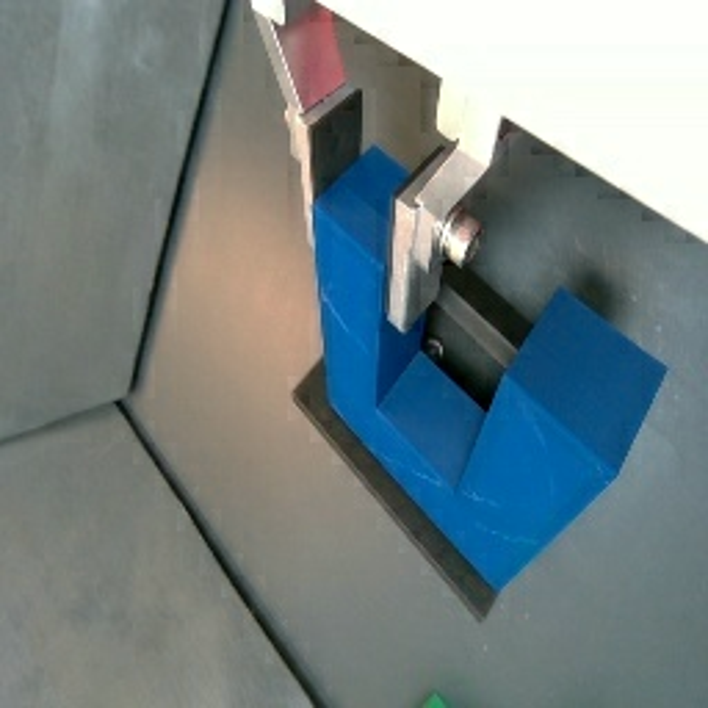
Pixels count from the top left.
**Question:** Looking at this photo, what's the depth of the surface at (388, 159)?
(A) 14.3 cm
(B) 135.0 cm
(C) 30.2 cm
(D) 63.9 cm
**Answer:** A

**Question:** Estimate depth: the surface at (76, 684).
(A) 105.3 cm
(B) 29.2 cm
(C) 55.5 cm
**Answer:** B

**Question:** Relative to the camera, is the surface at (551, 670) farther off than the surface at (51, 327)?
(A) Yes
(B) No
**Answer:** B

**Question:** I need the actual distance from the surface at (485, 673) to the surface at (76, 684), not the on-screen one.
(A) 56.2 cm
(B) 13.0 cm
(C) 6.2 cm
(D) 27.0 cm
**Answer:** D

